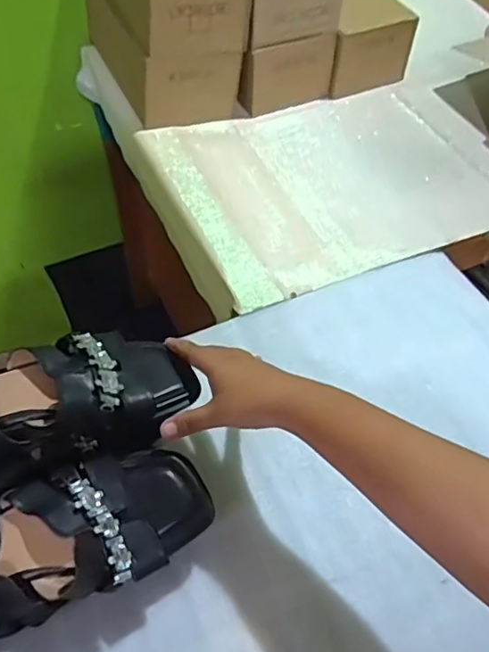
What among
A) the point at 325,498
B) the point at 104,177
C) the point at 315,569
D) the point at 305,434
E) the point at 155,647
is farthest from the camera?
the point at 104,177

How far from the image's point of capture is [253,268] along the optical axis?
0.707 metres

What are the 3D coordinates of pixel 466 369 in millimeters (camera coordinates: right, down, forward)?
(250, 50, 627)

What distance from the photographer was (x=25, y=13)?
94.9 cm

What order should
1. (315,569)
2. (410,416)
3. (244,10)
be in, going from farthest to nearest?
(244,10) > (410,416) > (315,569)

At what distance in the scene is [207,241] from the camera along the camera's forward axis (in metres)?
0.735

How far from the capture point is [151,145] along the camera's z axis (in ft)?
2.758

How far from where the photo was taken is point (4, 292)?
1.315 meters

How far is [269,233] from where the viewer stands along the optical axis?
761 millimetres

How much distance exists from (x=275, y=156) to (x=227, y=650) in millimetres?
676

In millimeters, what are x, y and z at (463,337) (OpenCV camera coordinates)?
(257, 15, 657)

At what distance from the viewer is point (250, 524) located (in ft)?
1.635

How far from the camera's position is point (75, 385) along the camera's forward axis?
0.419m

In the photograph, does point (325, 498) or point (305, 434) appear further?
point (325, 498)

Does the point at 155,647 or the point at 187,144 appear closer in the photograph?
the point at 155,647

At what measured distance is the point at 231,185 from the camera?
32.05 inches

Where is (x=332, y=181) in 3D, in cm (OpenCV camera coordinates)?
(12.8, -20.4, 84.1)

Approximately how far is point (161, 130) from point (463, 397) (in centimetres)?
56.7

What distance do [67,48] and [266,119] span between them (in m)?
0.364

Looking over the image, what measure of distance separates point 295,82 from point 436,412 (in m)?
0.581

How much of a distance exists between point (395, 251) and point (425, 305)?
0.096 metres

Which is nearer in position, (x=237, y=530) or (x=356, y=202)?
(x=237, y=530)

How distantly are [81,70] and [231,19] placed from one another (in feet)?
1.116
